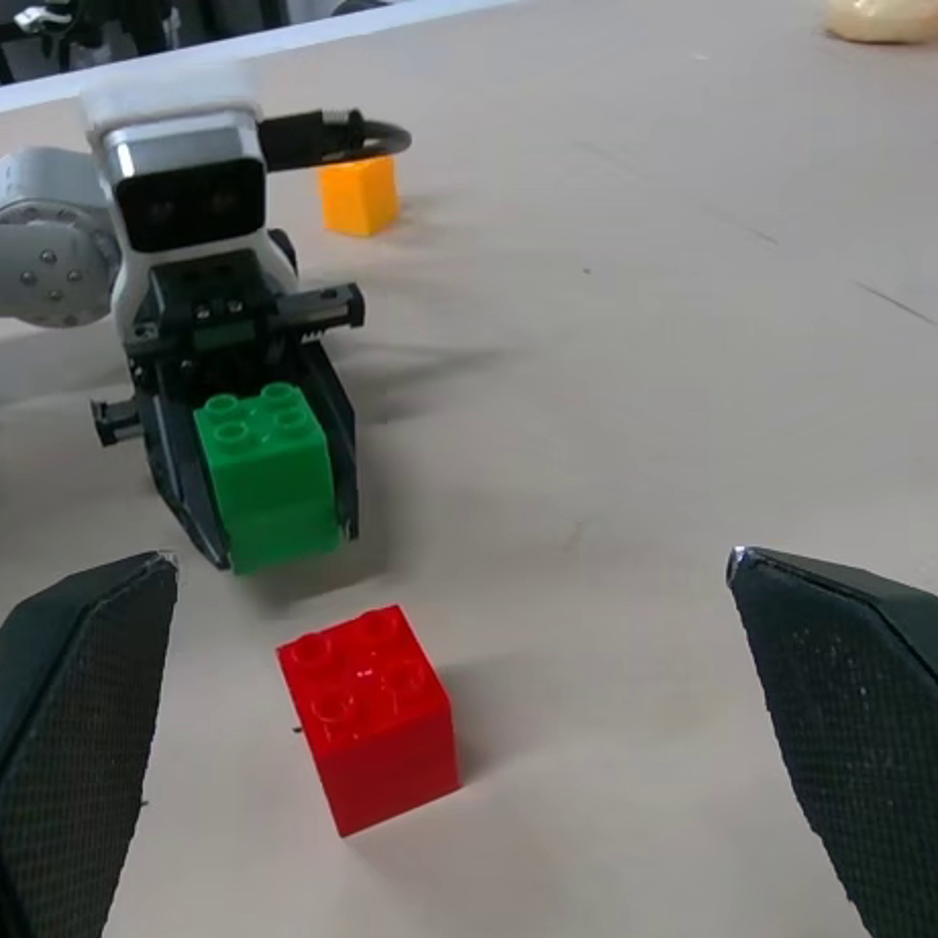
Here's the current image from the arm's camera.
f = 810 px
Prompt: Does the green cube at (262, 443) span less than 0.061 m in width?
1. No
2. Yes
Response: 2

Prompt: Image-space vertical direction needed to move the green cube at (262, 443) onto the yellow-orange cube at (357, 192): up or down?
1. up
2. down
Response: 1

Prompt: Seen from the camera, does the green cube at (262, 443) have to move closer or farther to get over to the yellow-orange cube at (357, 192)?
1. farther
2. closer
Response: 1

